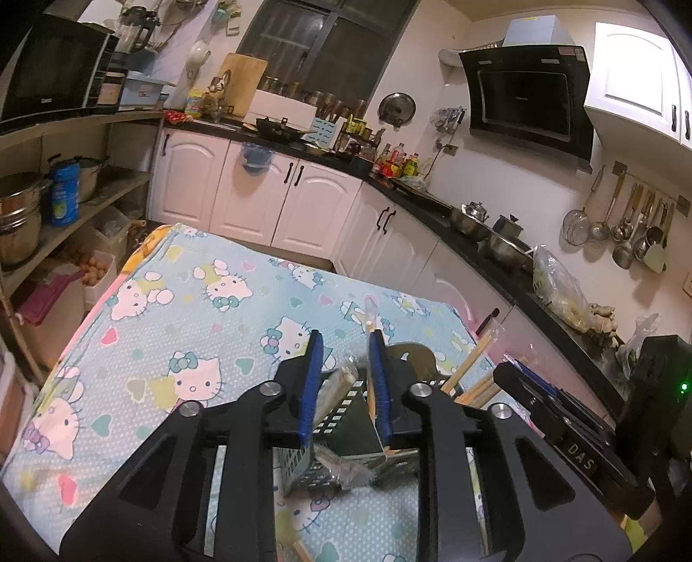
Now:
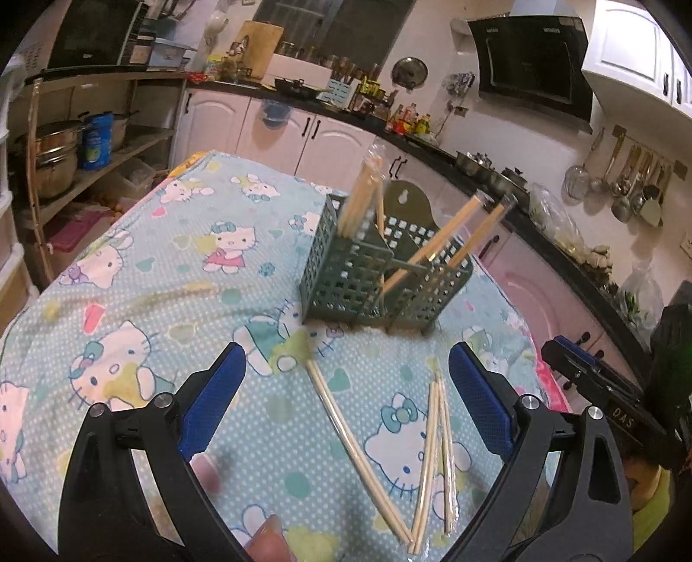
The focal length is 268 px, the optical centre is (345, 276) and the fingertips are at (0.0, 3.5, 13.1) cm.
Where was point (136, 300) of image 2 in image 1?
[101, 477]
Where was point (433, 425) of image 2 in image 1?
out of view
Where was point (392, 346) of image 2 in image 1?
[383, 504]
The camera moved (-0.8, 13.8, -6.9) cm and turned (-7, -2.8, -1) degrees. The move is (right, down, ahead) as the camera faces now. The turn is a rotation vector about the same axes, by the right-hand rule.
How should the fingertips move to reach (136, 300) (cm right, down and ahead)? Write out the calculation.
Same point in image 1: (101, 477)
Lens distortion: too large to triangulate
Estimated depth ≈ 20.4 cm
Right of the camera ≈ -20.8 cm
Down from the camera ≈ 2.4 cm
Offset = (right, down, depth) − fingertips = (-20.8, 2.4, 20.4) − (0.0, 3.5, 13.1) = (-20.8, -1.1, 7.3) cm
Between the fingers? no
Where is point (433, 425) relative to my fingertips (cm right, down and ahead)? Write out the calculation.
Same point in image 1: out of view, so can't triangulate
Estimated depth ≈ 22.8 cm
Right of the camera ≈ 8.8 cm
Down from the camera ≈ 15.0 cm
Offset = (right, down, depth) − fingertips = (8.8, 15.0, 22.8) − (0.0, 3.5, 13.1) = (8.8, 11.5, 9.7) cm
Between the fingers? no
